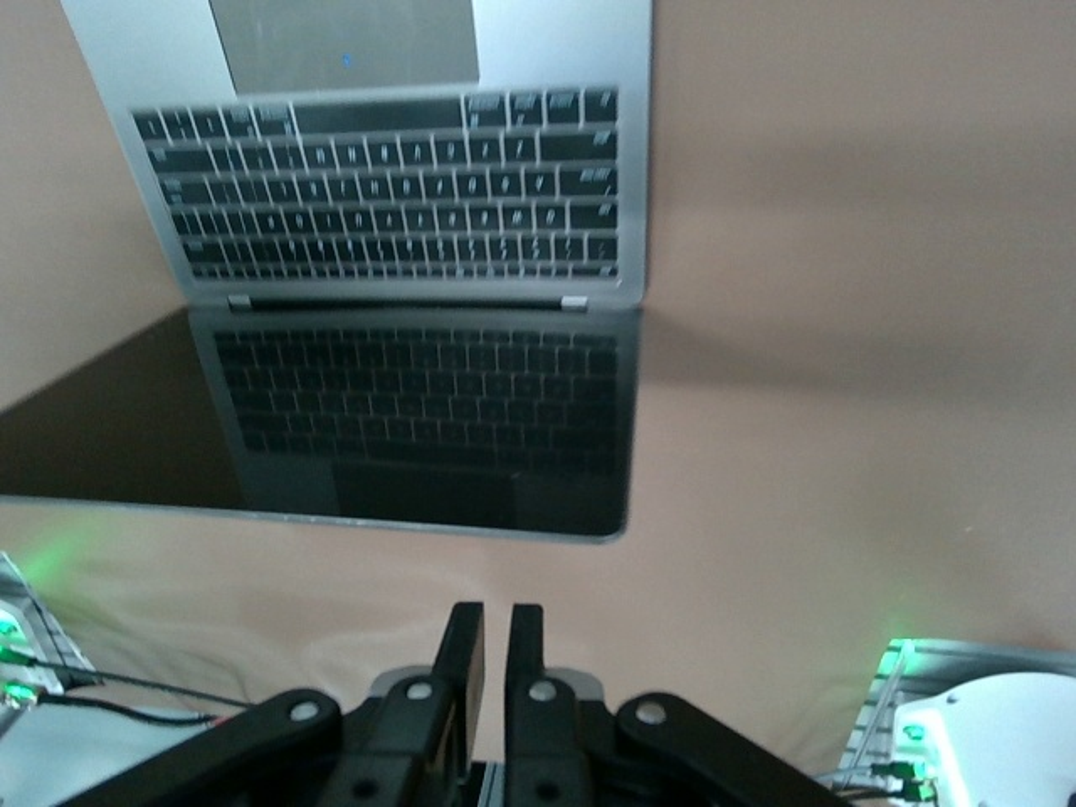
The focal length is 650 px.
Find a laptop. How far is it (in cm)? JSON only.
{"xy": [394, 192], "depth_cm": 36.4}
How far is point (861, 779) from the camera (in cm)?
62.8
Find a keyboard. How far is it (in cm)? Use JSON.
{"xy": [476, 185], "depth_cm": 35.6}
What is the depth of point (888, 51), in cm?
30.1
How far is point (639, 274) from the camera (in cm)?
37.2
